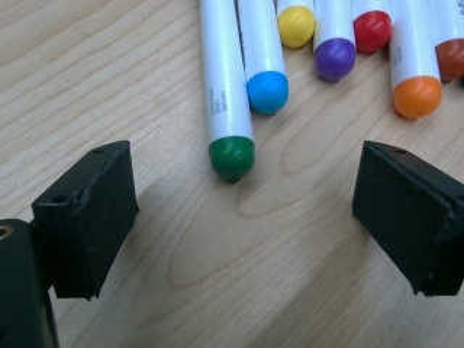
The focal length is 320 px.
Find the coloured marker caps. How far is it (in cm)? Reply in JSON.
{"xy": [234, 154], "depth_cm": 9.6}
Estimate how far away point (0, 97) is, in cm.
12.0
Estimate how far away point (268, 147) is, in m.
0.112
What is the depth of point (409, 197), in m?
0.068
